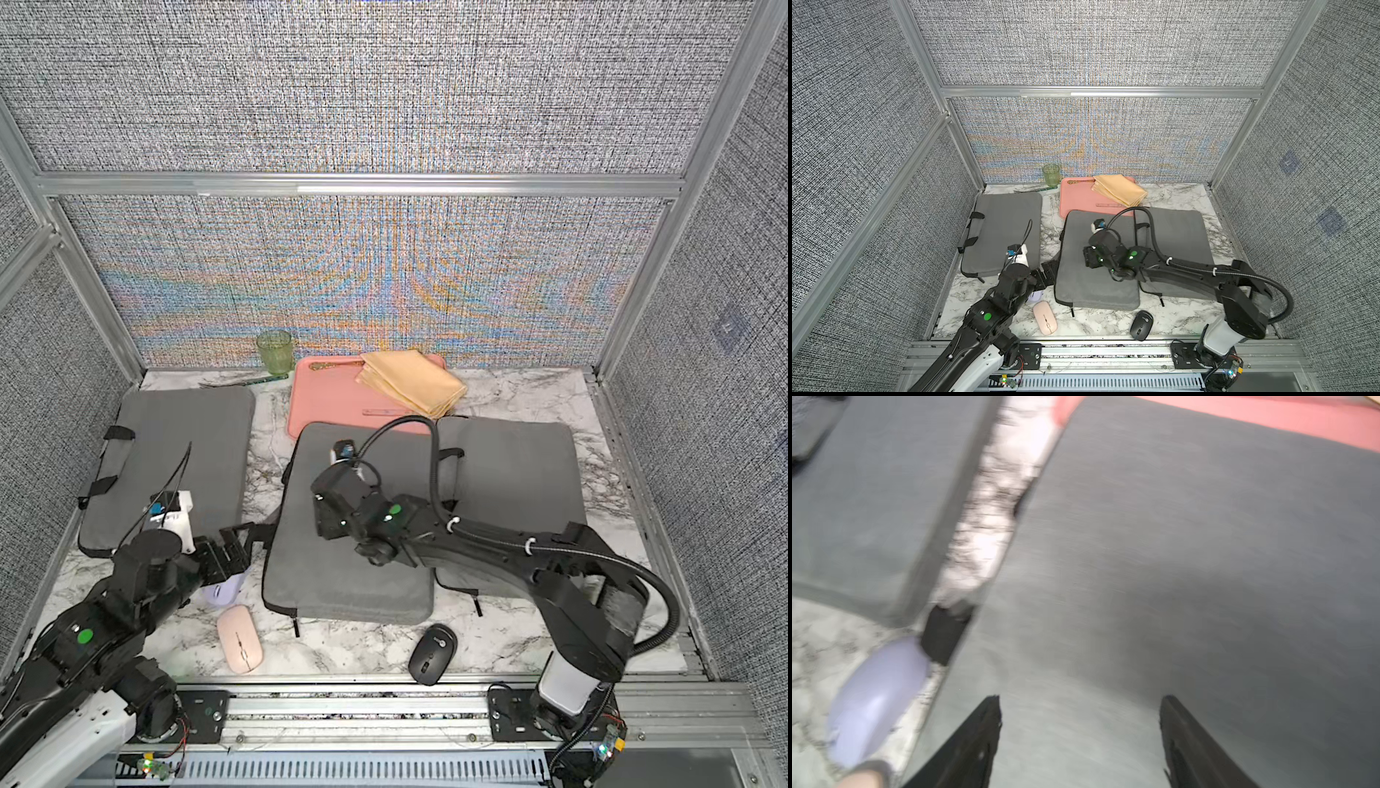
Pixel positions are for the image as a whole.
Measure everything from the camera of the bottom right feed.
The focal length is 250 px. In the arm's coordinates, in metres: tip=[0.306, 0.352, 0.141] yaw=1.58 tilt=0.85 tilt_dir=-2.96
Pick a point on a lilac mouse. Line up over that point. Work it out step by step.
Lilac mouse: at (878, 694)
Spot straight below the gripper: (1108, 701)
Gap right in the picture ≈ -0.201 m
Gap up in the picture ≈ 0.000 m
Picture right, in the arm's axes = (cos(yaw), sin(yaw)) = (cos(1.58), sin(1.58)) = (-0.009, 1.000)
Picture up, in the arm's axes = (-sin(yaw), cos(yaw)) = (-1.000, -0.009)
Move = gap right * picture right + gap up * picture up = -0.201 * (-0.009, 1.000) + 0.000 * (-1.000, -0.009) = (0.002, -0.201) m
Goal = tip + move = (0.306, 0.352) + (0.002, -0.201) = (0.308, 0.151) m
Distance to move = sqrt(0.002^2 + (-0.201)^2) = 0.201 m
Already lined up (within 0.02 m)? 0.201 >= 0.02, so no
